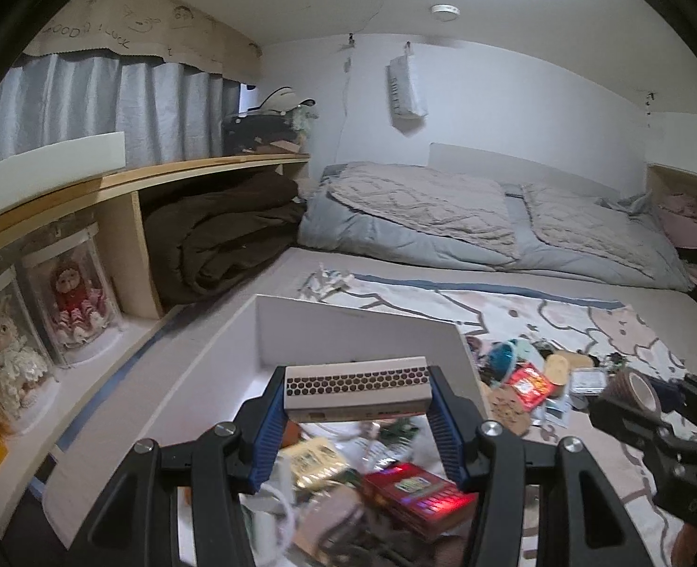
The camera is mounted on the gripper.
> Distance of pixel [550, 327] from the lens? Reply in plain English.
It's 52.7 cm away.
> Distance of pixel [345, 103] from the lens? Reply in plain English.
It's 115.2 cm away.
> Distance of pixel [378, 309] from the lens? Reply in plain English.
It's 60.9 cm away.
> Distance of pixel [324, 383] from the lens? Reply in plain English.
It's 10.3 cm away.
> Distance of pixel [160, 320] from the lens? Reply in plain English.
It's 46.5 cm away.
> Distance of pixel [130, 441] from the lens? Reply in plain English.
It's 25.4 cm away.
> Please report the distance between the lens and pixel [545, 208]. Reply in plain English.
Estimated at 94.0 cm.
